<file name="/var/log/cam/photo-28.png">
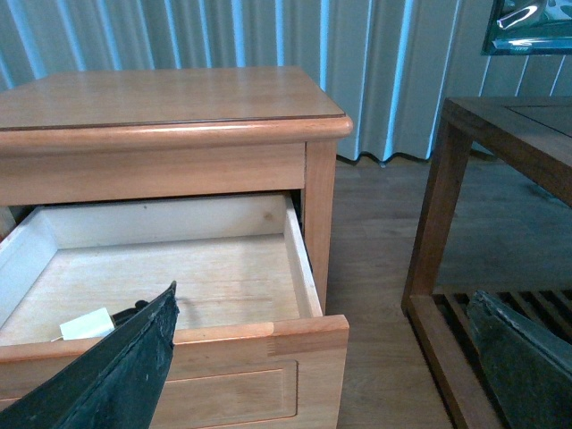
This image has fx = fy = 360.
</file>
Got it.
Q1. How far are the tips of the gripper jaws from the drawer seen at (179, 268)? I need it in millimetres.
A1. 405 millimeters

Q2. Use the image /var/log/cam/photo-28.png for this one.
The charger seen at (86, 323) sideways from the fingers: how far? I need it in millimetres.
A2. 217 millimeters to the left

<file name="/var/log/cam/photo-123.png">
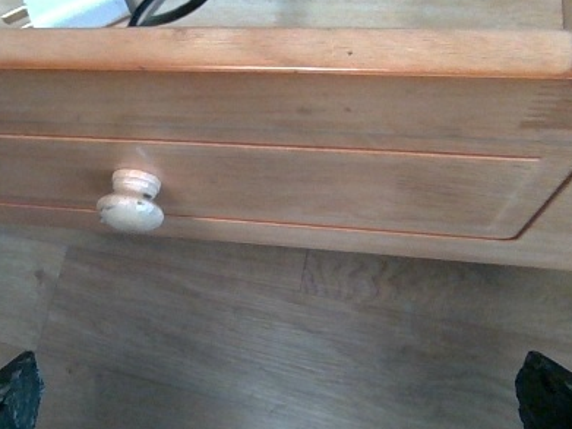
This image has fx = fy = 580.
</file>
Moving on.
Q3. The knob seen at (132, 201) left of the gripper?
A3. Yes

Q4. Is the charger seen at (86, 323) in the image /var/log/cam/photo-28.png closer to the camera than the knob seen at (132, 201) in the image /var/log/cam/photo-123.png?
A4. No

